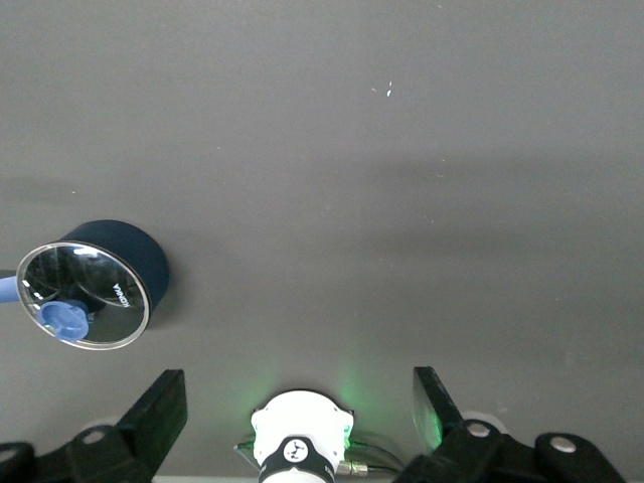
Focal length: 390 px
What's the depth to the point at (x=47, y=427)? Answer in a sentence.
The range from the camera to the point at (x=47, y=427) is 76.1 centimetres.
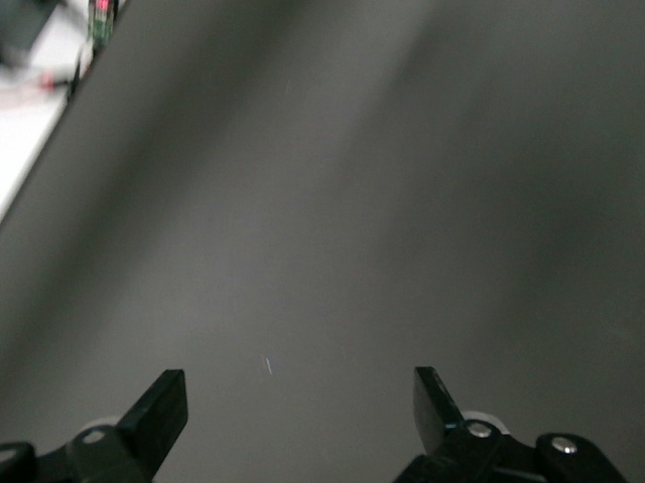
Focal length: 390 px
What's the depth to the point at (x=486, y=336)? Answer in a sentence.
The range from the camera to the point at (x=486, y=336) is 58.7 centimetres.
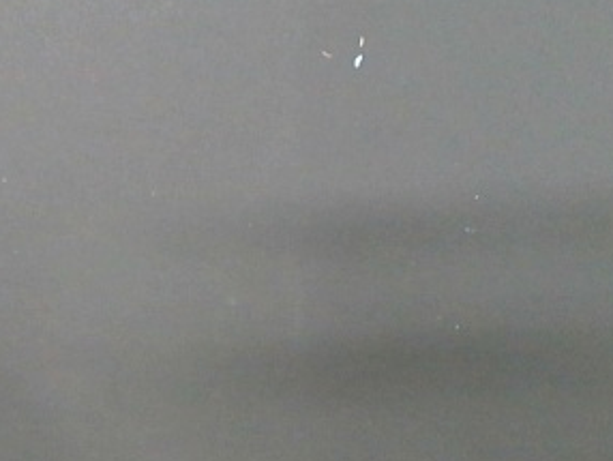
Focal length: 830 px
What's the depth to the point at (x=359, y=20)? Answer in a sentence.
The range from the camera to the point at (x=359, y=20) is 50.3 centimetres.
